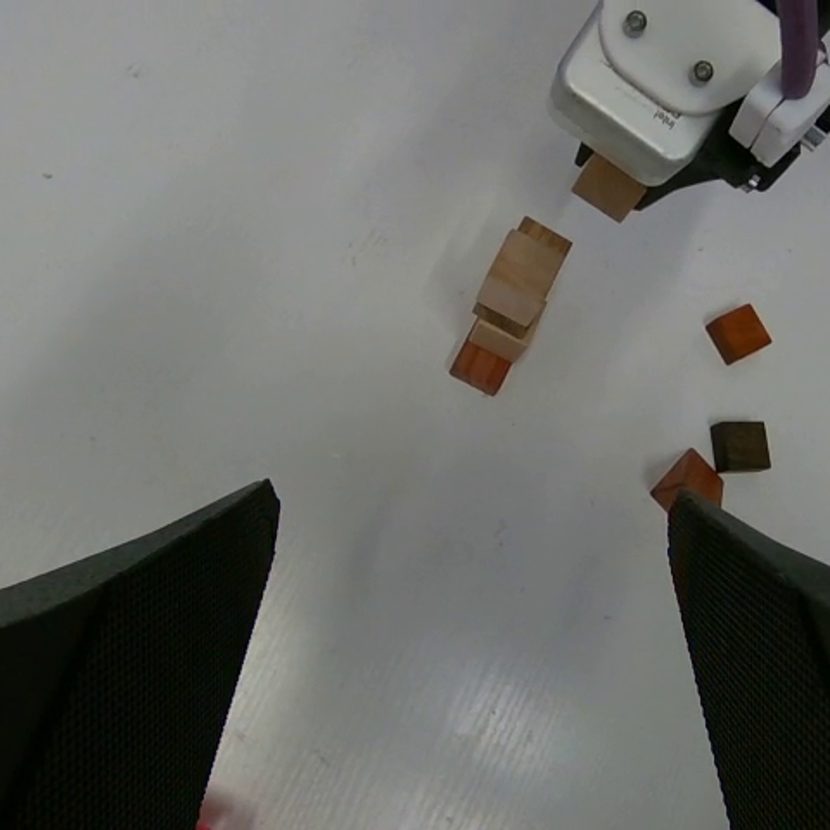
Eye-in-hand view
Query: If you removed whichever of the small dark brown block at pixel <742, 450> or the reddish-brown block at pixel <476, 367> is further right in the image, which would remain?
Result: the reddish-brown block
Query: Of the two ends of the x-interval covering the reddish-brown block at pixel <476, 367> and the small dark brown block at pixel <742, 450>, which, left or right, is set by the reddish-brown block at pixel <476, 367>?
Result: left
